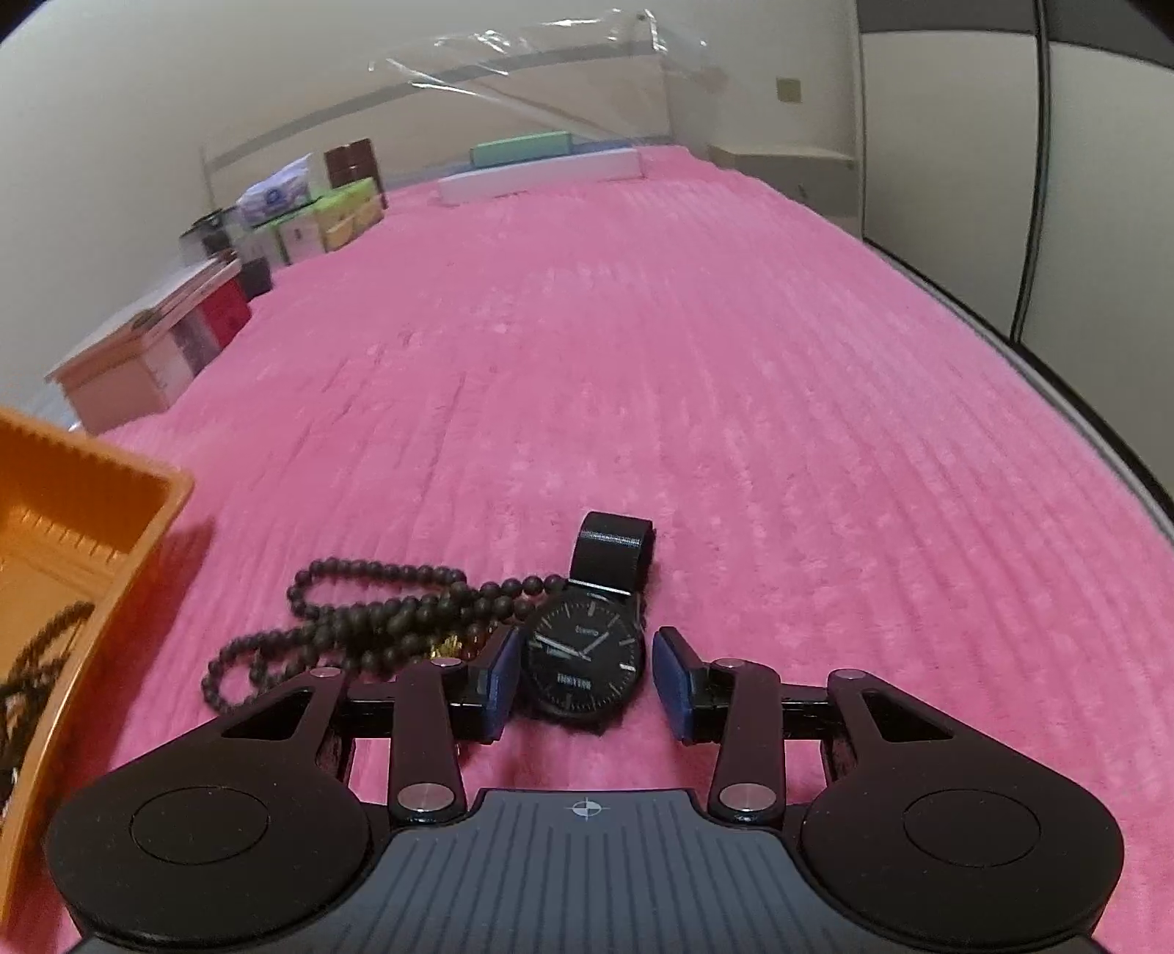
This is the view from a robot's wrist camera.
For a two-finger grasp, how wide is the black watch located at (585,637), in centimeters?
Looks like 3.4 cm.
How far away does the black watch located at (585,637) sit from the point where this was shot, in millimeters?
It's roughly 161 mm from the lens.
